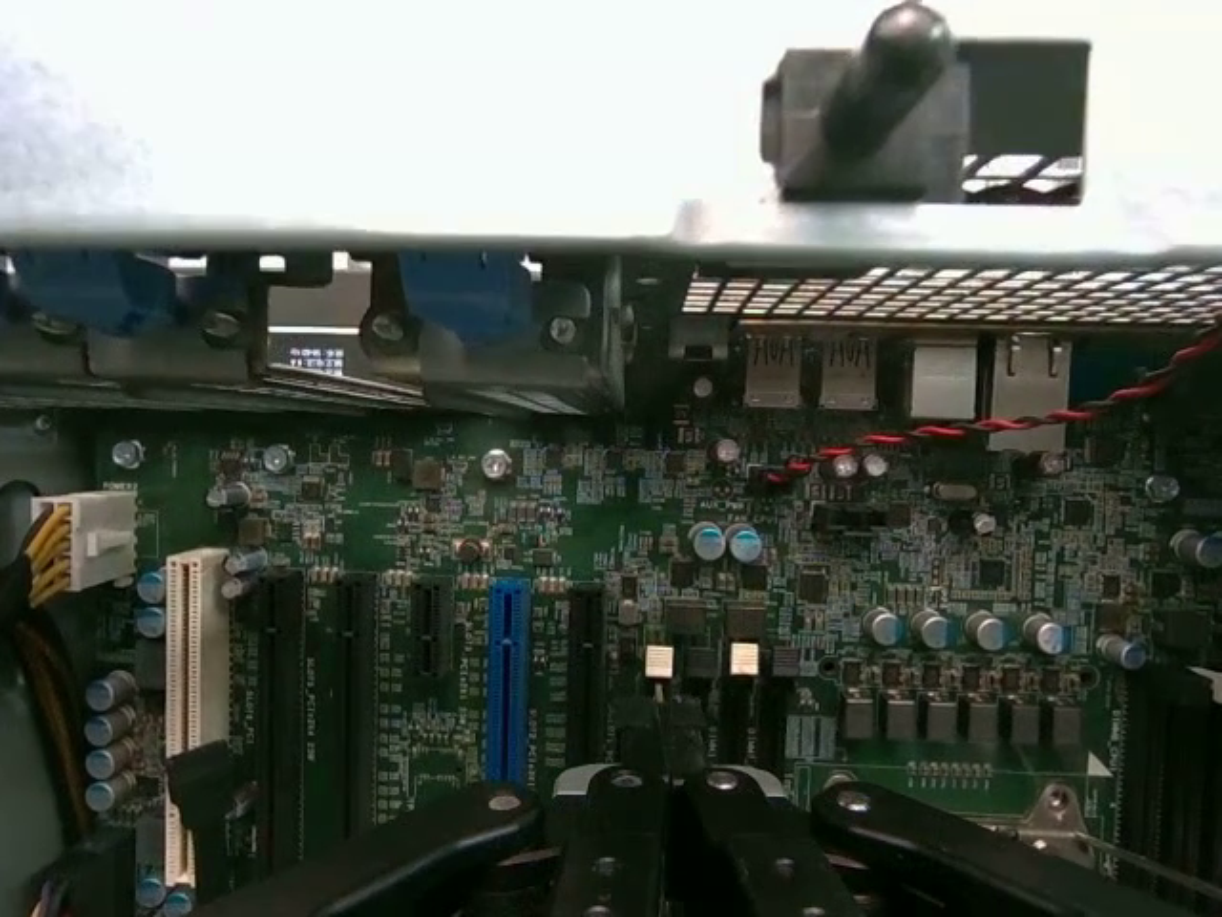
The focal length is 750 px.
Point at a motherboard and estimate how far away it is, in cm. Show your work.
Position in the image: (464, 597)
Edge pixels: (100, 661), (1148, 639)
Size in the image = √((1148 - 100)² + (661 - 639)²) = 1048 px
Real size ≈ 28.0 cm
Distance from the camera = focal length · real size / size in the image = 750 · 28.0 / 1048 = 20.0 cm
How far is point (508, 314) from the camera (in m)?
0.078
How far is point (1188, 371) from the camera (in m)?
0.180
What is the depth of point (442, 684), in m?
0.202
